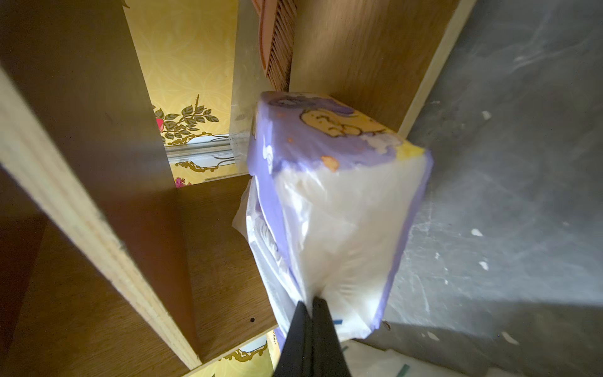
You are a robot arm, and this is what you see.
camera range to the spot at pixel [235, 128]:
600 mm
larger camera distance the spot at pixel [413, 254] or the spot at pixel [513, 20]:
The spot at pixel [413, 254]
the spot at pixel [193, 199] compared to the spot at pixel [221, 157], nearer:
The spot at pixel [193, 199]
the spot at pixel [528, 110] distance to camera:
95 mm
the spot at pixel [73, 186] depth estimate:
60 mm
